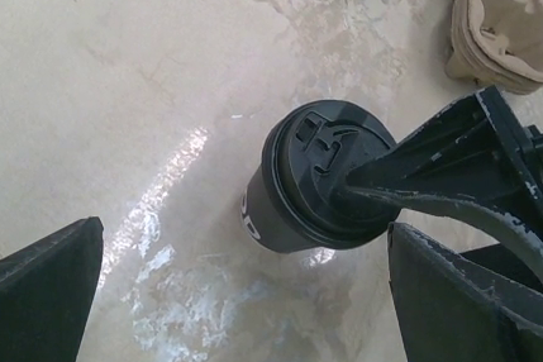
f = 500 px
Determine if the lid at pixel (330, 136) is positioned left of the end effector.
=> No
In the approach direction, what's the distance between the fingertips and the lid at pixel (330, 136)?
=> About 0.118 meters
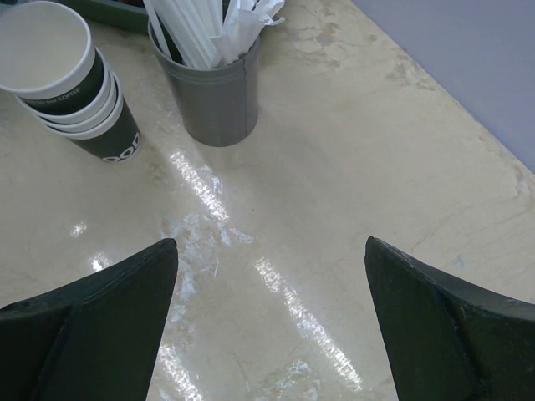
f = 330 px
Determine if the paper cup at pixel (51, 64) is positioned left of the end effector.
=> Yes
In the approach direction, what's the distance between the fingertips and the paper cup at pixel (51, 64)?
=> About 0.200 meters
